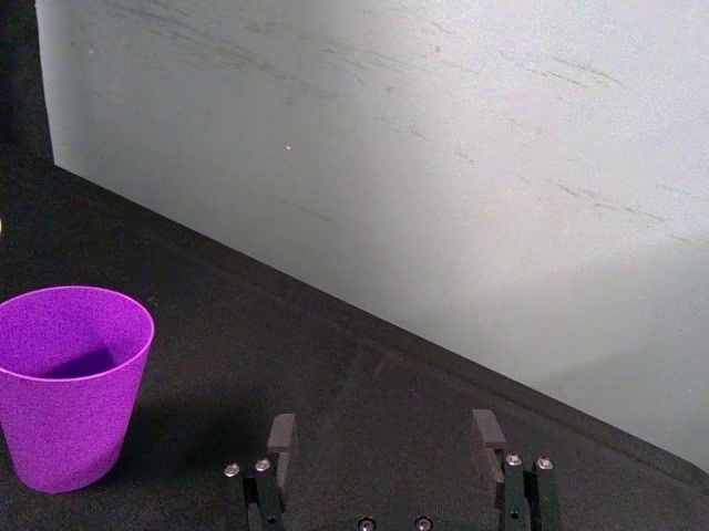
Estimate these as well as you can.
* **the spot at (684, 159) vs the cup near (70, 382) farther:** The spot at (684, 159)
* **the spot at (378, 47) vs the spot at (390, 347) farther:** The spot at (378, 47)
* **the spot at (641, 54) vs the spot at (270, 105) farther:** The spot at (270, 105)
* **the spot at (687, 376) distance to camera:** 645 mm
